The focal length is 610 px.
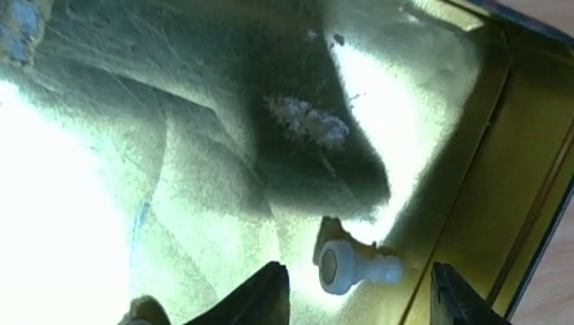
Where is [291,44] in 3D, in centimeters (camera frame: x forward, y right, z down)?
(16.3, 0.2, -3.0)

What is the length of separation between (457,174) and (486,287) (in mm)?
42

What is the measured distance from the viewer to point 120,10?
0.516ft

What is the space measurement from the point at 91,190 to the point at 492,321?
0.113 metres

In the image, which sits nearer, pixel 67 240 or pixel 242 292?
pixel 242 292

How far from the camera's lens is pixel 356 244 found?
17.6cm

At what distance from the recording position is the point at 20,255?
0.569 feet

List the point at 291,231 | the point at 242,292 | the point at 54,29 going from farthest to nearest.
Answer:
the point at 291,231 → the point at 54,29 → the point at 242,292

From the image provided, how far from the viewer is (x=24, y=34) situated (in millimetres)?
157

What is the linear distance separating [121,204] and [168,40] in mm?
45

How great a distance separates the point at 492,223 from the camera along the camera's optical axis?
15.3 centimetres

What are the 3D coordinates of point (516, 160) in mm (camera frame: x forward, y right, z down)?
(151, 59, -1)

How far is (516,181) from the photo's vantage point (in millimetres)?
147

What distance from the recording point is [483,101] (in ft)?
0.565

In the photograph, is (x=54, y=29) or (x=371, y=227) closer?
(x=54, y=29)

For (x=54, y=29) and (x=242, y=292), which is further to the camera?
(x=54, y=29)

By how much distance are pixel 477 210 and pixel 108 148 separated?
9.9 centimetres

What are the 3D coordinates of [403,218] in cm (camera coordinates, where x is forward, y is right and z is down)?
(18.0, 3.5, 1.7)

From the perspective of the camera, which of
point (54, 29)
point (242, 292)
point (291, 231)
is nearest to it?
point (242, 292)

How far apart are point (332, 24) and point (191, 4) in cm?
3.5

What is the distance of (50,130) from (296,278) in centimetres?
7.7

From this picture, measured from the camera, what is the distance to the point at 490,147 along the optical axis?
0.550 feet

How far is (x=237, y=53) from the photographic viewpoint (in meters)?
0.162
